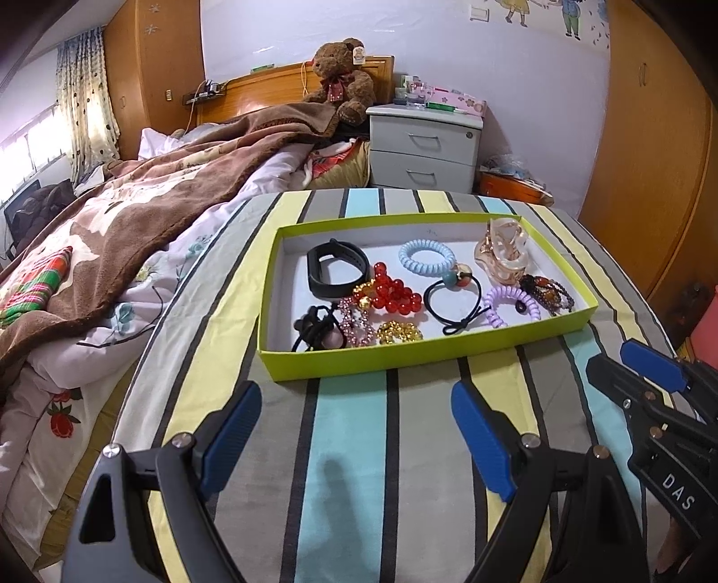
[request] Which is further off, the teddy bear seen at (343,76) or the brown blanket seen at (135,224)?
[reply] The teddy bear
